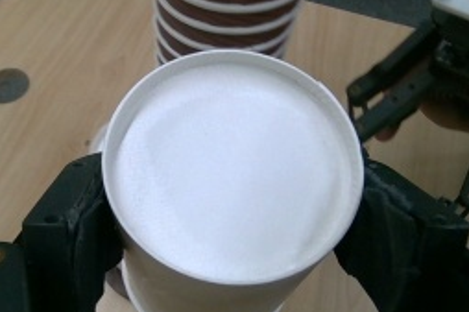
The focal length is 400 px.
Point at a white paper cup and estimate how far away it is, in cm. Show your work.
Position in the image: (233, 163)
Edges: (118, 221), (360, 170)
Size in the image = √((360 - 118)² + (221 - 170)²) = 247 px
Actual size ≈ 5.1 cm
Depth = focal length × actual size / size in the image = 400 × 5.1 / 247 = 8.3 cm
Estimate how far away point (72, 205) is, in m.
0.078
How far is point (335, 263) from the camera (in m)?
0.340
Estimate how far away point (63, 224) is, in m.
0.072
